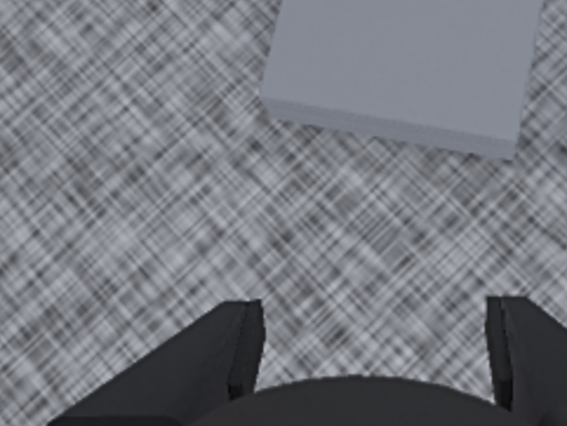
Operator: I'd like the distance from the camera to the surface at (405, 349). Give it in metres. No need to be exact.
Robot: Maybe 0.37 m.
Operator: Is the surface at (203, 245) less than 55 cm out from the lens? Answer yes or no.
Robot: yes
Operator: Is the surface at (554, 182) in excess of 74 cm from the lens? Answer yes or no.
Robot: no
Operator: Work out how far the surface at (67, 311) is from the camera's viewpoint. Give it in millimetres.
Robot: It's 408 mm away.
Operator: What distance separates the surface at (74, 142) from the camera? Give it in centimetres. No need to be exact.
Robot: It's roughly 43 cm from the lens.
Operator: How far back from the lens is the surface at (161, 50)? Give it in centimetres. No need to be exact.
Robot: 43 cm.
